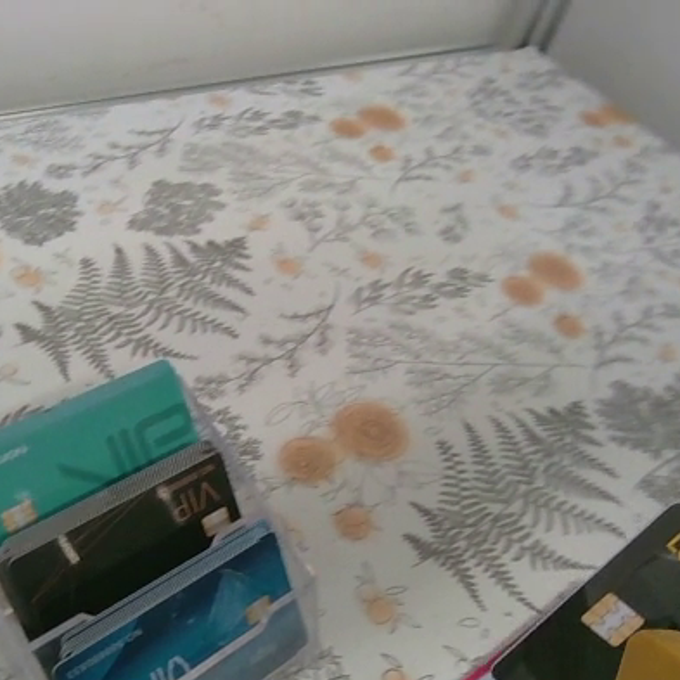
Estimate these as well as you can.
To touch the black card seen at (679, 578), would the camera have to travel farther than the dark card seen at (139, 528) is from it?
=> no
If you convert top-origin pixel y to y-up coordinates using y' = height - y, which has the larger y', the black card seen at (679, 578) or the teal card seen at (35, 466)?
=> the teal card
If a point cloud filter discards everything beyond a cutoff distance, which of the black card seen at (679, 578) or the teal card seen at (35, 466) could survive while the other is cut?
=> the black card
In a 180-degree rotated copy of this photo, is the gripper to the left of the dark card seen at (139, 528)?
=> yes
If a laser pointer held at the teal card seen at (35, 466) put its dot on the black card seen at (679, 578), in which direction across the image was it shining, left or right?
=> right
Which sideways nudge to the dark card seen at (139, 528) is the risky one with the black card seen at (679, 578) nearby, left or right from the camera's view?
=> right
